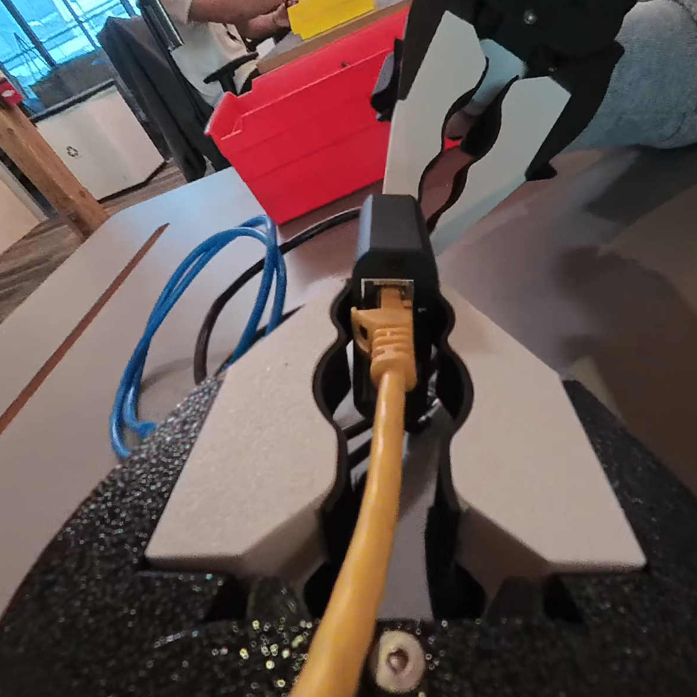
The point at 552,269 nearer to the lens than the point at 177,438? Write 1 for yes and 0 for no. 0
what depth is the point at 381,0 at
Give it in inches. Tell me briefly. The camera is 65.7 inches from the point at 381,0.
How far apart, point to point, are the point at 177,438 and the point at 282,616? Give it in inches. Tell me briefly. Looks like 1.5 inches.
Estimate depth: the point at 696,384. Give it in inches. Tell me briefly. 6.9 inches, roughly.
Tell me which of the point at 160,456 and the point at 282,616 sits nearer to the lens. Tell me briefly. The point at 282,616.
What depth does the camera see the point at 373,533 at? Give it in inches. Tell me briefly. I'd estimate 2.6 inches.
